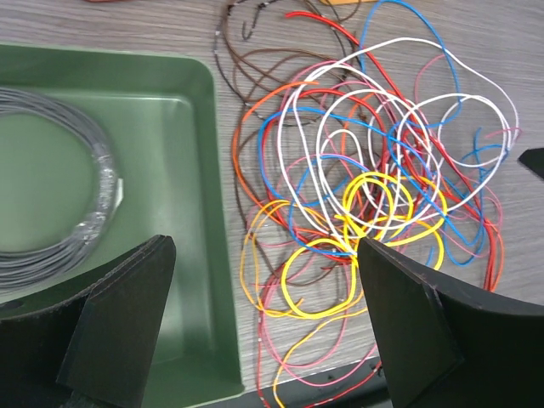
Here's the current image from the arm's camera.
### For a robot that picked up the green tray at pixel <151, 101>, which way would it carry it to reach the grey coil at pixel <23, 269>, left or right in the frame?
Left

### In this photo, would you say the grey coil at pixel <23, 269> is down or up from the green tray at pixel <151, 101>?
Down

